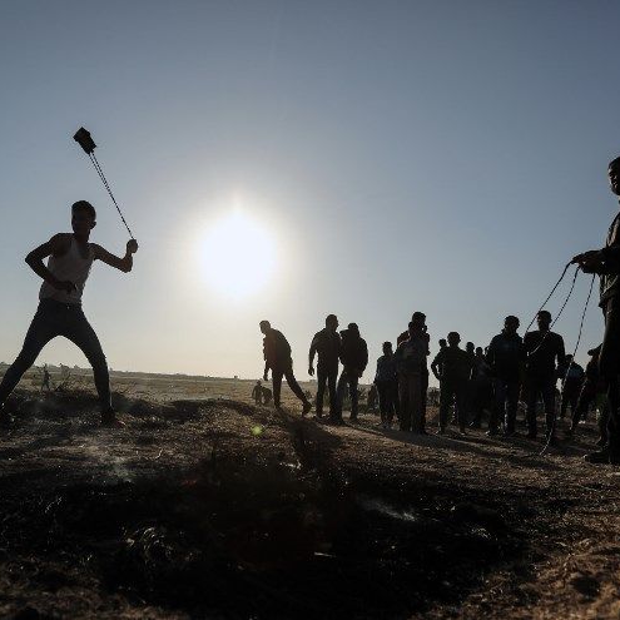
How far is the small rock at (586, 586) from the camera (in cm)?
244.5
